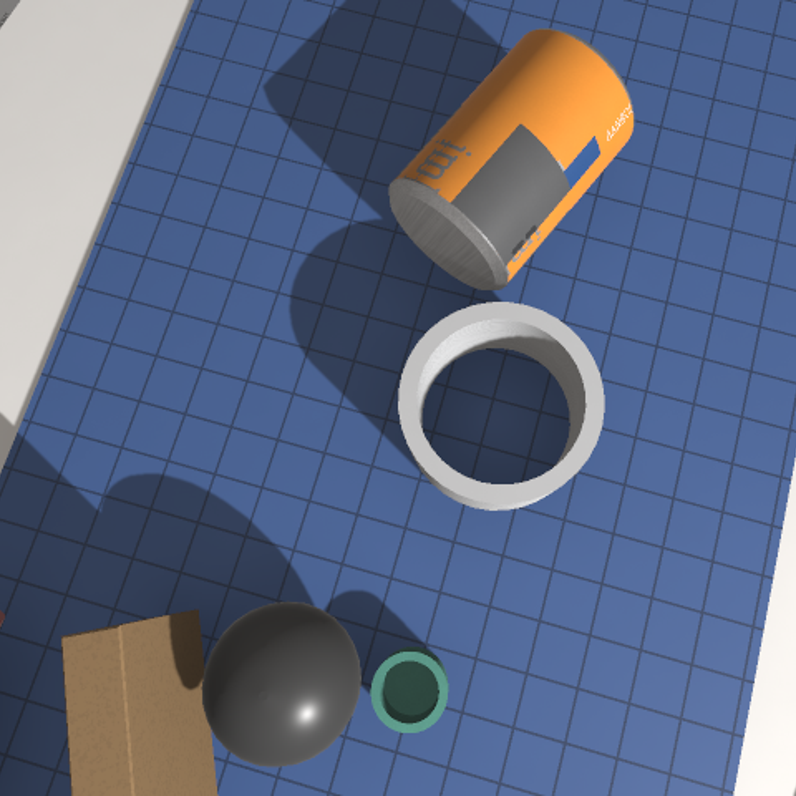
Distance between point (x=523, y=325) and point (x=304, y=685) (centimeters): 18.1 cm
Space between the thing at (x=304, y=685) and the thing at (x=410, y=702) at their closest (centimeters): 0.6 cm
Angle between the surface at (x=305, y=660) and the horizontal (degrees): 36 deg
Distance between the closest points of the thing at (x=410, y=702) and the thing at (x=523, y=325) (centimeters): 7.1 cm
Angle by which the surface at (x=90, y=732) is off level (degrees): 0 deg
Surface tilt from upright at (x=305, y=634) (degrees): 39 deg
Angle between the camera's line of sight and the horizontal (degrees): 77 deg
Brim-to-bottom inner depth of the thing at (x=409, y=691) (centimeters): 1.6 cm
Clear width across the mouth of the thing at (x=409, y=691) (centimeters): 2.7 cm
